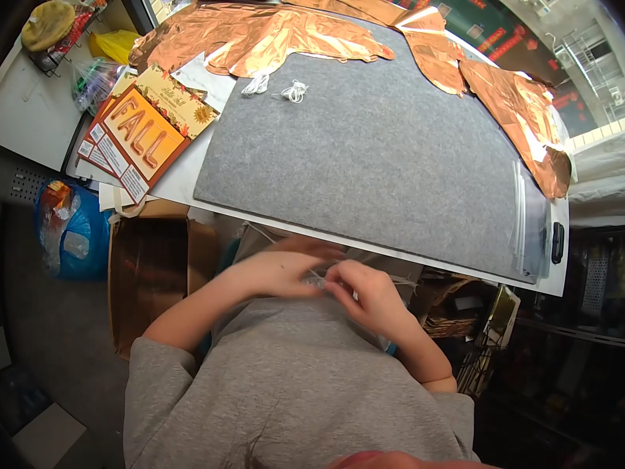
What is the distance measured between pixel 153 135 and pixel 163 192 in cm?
8.6

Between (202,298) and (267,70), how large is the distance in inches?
13.70

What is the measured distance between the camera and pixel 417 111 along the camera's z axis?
12.61 inches

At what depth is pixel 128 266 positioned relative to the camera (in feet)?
2.078

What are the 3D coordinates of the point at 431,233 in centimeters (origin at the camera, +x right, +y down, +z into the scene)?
(16.9, -0.2, 31.1)

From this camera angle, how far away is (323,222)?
289mm

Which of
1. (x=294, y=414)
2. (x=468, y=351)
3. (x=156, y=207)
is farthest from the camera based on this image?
(x=468, y=351)

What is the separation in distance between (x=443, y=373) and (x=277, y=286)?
33.0cm

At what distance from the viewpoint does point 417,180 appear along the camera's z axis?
1.024 feet

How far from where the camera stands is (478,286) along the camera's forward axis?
662 millimetres

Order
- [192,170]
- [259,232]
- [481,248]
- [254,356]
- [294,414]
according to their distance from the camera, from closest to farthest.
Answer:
[294,414] → [254,356] → [192,170] → [481,248] → [259,232]

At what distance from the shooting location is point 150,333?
0.973 feet

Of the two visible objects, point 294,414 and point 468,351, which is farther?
point 468,351

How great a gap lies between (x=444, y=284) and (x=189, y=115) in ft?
2.567

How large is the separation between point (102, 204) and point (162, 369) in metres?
0.605

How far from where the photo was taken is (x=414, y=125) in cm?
31.8

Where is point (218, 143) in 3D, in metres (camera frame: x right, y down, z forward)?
(-0.121, -0.116, 0.275)

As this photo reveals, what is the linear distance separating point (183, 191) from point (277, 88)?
190 mm

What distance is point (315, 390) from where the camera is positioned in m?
0.221

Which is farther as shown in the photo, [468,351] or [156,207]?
[468,351]

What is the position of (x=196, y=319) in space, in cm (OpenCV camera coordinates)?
(-17.0, 12.6, 30.7)

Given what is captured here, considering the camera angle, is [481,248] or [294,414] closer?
[294,414]

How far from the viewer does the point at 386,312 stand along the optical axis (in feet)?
0.965
